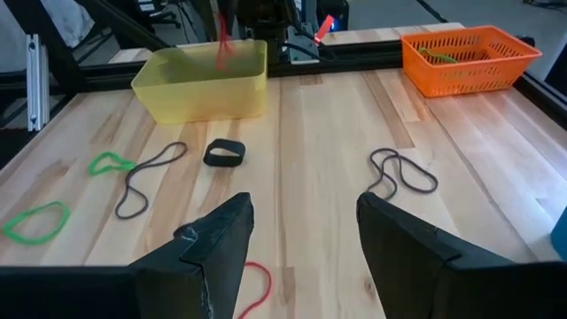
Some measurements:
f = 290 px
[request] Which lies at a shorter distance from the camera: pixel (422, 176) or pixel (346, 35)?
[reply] pixel (422, 176)
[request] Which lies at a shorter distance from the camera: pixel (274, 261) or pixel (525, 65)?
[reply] pixel (274, 261)
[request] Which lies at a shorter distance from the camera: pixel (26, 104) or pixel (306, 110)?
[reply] pixel (306, 110)
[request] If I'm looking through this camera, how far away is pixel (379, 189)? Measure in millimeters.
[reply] roughly 306 millimetres
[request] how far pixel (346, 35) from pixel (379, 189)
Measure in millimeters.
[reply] roughly 420 millimetres
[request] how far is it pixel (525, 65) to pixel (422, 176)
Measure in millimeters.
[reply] roughly 239 millimetres
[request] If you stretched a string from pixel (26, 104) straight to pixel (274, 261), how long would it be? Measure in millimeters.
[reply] roughly 534 millimetres
